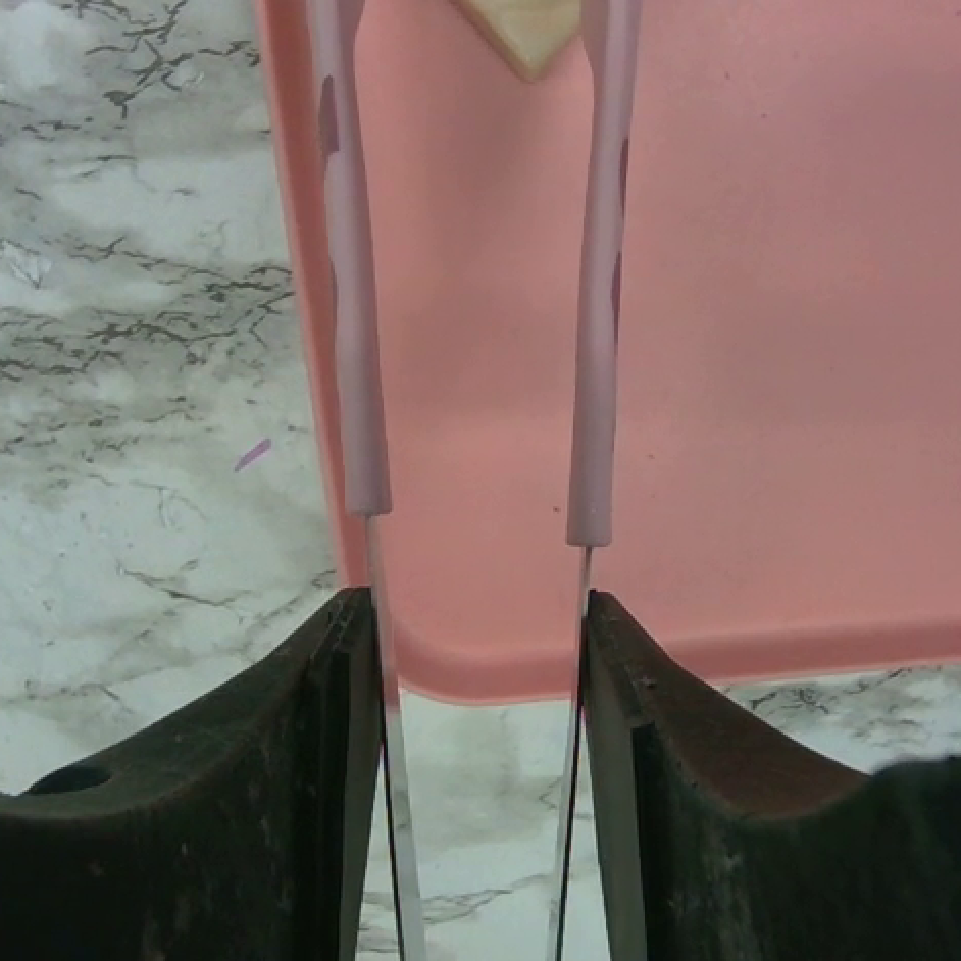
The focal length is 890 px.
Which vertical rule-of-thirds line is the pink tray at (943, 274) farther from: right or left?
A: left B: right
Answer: A
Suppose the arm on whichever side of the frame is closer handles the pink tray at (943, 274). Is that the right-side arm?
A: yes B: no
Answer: A
